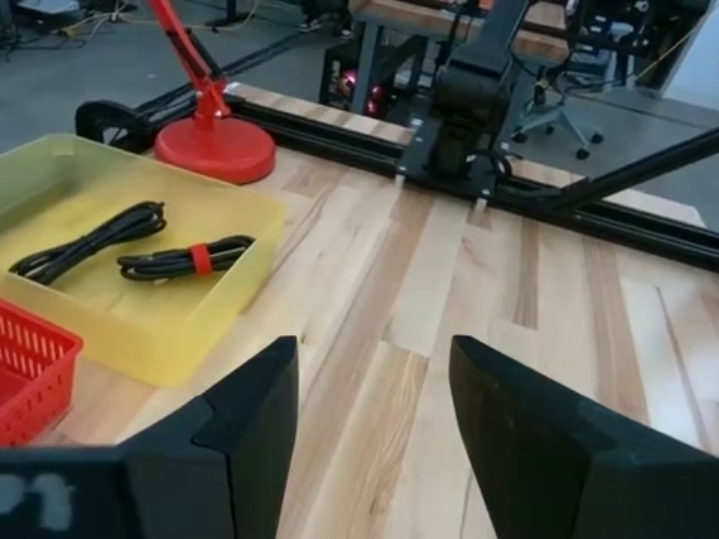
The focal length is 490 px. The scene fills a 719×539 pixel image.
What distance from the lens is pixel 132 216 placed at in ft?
1.435

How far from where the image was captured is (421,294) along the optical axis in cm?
47.1

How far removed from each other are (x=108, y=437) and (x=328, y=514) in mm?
147

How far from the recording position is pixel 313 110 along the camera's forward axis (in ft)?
2.517

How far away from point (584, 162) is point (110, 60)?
9.987 ft

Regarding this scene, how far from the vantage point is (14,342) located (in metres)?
0.300

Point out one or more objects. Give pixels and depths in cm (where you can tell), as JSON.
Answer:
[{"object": "red band", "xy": [196, 258]}, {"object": "red basket", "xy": [2, 337], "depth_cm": 30.2}]

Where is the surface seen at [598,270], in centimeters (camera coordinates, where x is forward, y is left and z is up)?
(56.1, -27.0, -0.1)

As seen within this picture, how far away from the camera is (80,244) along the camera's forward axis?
1.316ft

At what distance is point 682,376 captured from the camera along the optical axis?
0.446 m

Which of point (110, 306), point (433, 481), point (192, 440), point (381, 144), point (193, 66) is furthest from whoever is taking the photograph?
point (381, 144)

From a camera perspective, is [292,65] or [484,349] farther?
[292,65]

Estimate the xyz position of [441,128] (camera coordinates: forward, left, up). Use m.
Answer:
(0.610, -0.101, 0.176)

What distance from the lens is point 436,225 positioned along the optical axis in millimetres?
578

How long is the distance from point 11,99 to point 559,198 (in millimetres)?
2883

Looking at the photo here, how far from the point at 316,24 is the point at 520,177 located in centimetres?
388.7

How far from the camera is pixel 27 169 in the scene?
436mm

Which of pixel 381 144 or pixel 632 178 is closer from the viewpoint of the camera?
pixel 632 178
